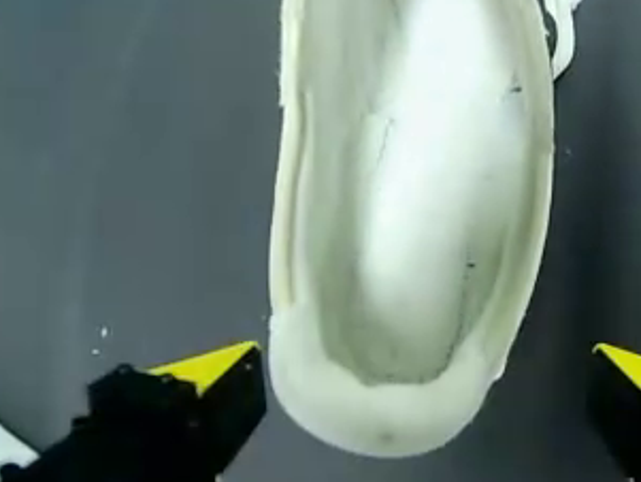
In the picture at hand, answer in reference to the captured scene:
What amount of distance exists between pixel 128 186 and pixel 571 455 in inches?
10.61

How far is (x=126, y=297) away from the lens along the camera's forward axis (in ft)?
0.78

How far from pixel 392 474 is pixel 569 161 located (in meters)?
0.17

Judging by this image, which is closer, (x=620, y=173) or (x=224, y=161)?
(x=620, y=173)

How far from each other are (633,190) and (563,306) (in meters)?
0.07

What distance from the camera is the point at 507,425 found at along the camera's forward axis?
178mm

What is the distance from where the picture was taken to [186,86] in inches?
9.41

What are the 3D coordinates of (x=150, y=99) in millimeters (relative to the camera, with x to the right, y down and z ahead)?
(-105, -80, 246)

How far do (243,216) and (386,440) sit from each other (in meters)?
0.14

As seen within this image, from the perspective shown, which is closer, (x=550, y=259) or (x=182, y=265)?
(x=550, y=259)

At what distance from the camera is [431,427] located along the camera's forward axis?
0.10m

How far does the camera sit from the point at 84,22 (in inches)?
10.88

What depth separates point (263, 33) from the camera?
0.23 m

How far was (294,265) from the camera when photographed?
12.7 centimetres

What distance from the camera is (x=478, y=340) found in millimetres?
110

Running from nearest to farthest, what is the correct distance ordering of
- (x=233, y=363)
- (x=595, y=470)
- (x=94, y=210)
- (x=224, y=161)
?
(x=233, y=363), (x=595, y=470), (x=224, y=161), (x=94, y=210)

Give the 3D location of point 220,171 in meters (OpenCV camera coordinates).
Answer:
(-0.052, -0.034, 0.226)

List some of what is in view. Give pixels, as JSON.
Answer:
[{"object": "shoe", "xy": [416, 150]}]
